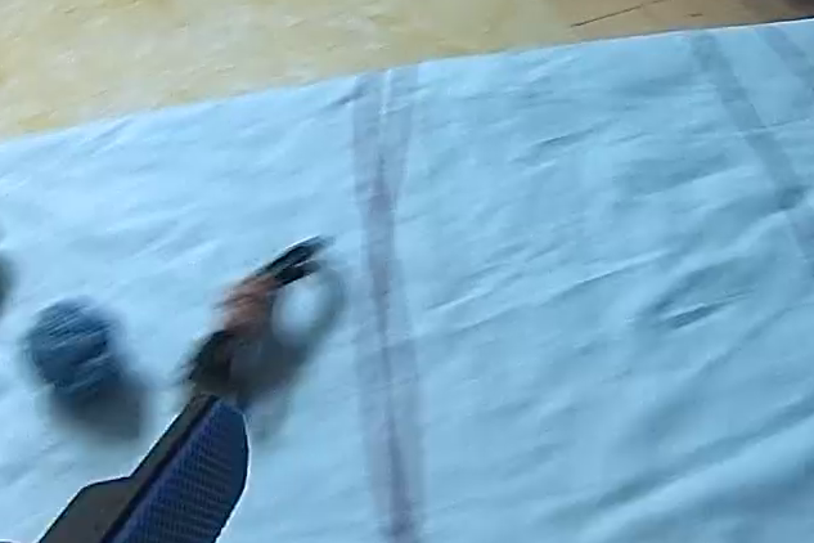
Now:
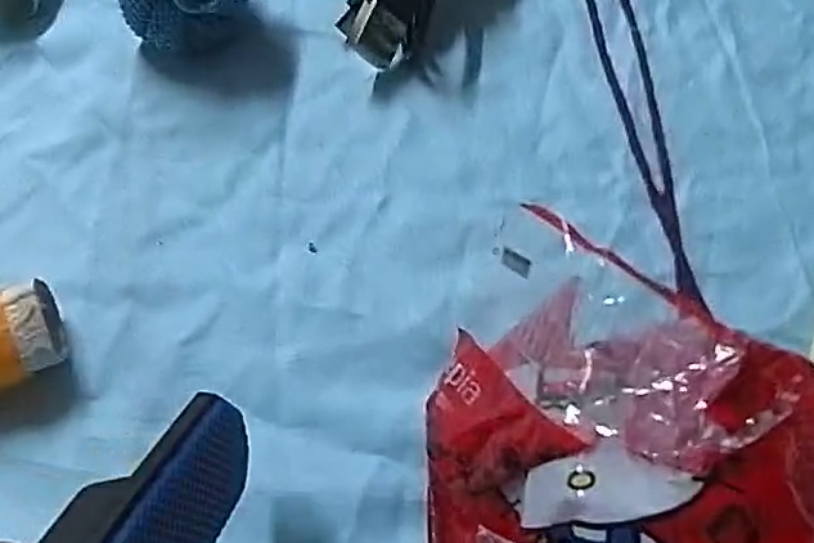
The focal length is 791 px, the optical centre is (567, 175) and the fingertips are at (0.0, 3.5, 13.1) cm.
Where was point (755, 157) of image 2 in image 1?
[483, 492]
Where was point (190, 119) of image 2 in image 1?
[82, 456]
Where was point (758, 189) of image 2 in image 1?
[481, 521]
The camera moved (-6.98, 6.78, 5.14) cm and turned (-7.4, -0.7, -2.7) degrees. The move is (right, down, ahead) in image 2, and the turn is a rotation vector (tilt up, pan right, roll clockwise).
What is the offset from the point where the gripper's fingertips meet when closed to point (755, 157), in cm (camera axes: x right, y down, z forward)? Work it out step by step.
Match in image 1: (483, 492)
Lens distortion: large, but it mostly cancels out here
Corrected for the turn = (483, 492) rotated by (7.4, 0.7, 2.7) degrees = (484, 375)
Shift in x = 484 − 755 = -271 px
Pixels from centre = 484 − 567 = -83 px
Depth = (focal length × move right − pixels from centre × move ahead) ÷ shift = (791 × (-6.98) − (-83) × 5.14) ÷ (-271) = (-5521.18 − (-426.62)) ÷ (-271) = -5094.56 ÷ (-271) = 18.8 cm
Right of the camera = (x − centre x) × depth ÷ focal length = (755 − 567) × 18.8 ÷ 791 = 4.5 cm
Down from the camera = (y − centre y) × depth ÷ focal length = (157 − 175) × 18.8 ÷ 791 = -0.4 cm
From the fingertips = (right, down, depth) − fingertips = (4.5, -0.4, 18.8) − (0.0, 3.5, 13.1) = (4.5, -3.9, 5.7) cm
Would closing now pinch that exact spot? no
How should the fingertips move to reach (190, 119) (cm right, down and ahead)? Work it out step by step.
Match in image 1: (82, 456)
Lens distortion: too large to triangulate
Depth ≈ 16.5 cm
Right of the camera ≈ -8.6 cm
Down from the camera ≈ -1.3 cm
From the fingertips = (right, down, depth) − fingertips = (-8.6, -1.3, 16.5) − (0.0, 3.5, 13.1) = (-8.6, -4.8, 3.4) cm
Would closing now pinch that exact spot? no
